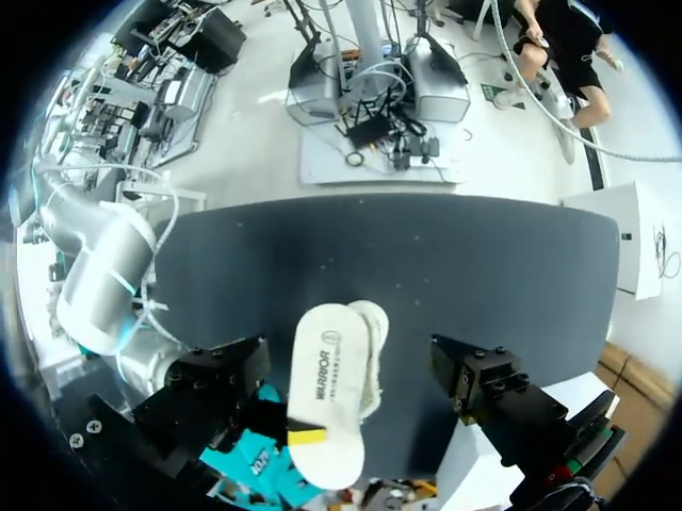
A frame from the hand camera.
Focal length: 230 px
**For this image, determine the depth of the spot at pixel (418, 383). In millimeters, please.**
339 mm

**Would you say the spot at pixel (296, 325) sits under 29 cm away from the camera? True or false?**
False

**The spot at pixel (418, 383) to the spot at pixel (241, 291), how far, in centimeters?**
36.8 cm

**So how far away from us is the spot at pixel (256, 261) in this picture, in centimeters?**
38.2 cm

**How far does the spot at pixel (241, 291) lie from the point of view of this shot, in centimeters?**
39.7 cm

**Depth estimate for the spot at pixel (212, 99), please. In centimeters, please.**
121.3 cm

